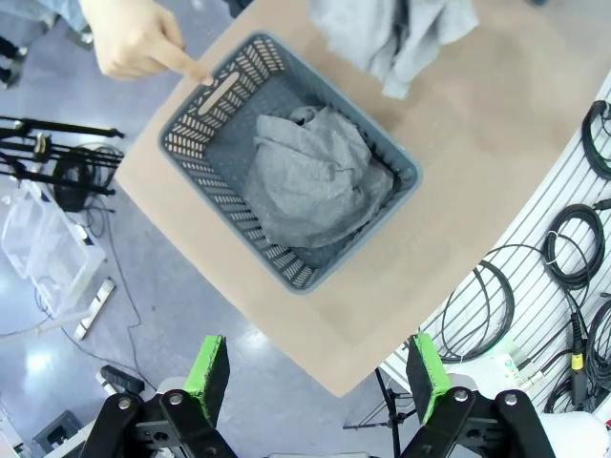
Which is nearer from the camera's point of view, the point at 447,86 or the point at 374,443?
the point at 447,86

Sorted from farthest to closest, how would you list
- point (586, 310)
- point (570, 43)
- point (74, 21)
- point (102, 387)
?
1. point (102, 387)
2. point (74, 21)
3. point (586, 310)
4. point (570, 43)

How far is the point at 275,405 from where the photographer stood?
1490 mm

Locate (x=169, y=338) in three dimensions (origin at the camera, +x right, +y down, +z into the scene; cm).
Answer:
(-67.0, 55.0, 156.8)

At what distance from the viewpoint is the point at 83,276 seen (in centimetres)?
152.2

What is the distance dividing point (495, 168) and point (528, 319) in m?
0.36

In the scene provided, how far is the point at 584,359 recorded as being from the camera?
0.55 meters

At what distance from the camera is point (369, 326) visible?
21.14 inches

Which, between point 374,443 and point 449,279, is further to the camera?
point 374,443

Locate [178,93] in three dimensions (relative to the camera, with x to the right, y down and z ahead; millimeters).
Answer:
(-231, -245, 571)

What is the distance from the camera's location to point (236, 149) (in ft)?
1.82

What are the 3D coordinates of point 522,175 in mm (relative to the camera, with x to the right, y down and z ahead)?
(356, -85, 482)

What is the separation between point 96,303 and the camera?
5.230 feet

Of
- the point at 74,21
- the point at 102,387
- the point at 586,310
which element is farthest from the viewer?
the point at 102,387

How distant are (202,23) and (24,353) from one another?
2534 millimetres

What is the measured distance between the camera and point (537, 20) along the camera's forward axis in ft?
1.48

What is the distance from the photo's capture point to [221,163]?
1.837 ft

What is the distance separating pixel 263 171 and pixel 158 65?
0.23 m

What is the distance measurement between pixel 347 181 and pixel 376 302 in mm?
205

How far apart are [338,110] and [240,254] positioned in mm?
278

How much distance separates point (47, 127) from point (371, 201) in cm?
128.8

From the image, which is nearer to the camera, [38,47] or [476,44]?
[476,44]

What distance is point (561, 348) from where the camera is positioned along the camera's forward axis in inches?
23.72
